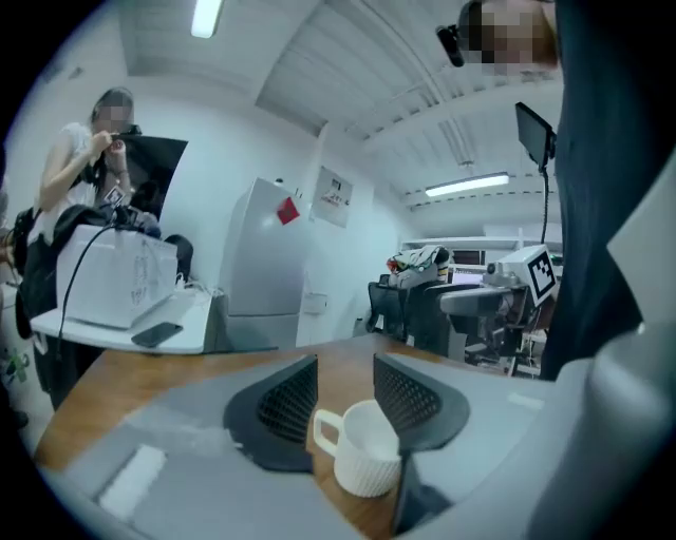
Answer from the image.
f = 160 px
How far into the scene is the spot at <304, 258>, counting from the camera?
~3.9ft
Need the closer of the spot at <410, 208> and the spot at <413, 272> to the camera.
the spot at <413, 272>
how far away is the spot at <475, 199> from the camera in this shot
~6.7ft
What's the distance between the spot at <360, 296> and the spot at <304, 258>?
~3.9ft
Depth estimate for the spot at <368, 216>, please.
~6.7ft
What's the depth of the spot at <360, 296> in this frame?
~7.0ft
